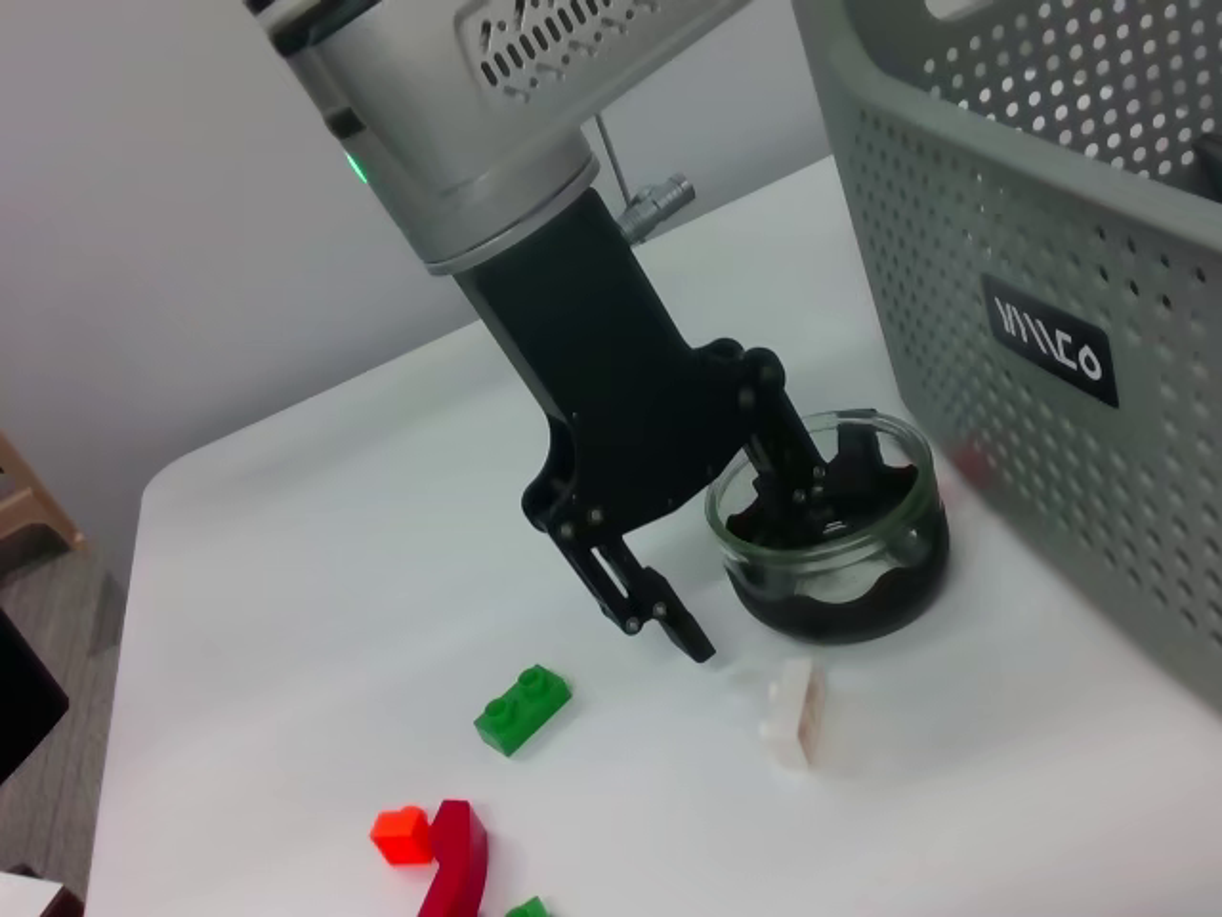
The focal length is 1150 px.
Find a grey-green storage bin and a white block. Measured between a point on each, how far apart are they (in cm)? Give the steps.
Grey-green storage bin: pixel (1070, 172), depth: about 24.4 cm
White block: pixel (787, 713), depth: about 34.3 cm
Gap in the image plane: about 14.2 cm
Depth gap = 34.3 - 24.4 = 9.9 cm
Straight-line distance = sqrt(gap in the image plane^2 + depth gap^2) = sqrt(14.2^2 + 9.9^2) = 17.3 cm
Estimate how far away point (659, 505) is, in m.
0.346
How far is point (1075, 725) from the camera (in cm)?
32.3
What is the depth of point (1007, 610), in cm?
36.5
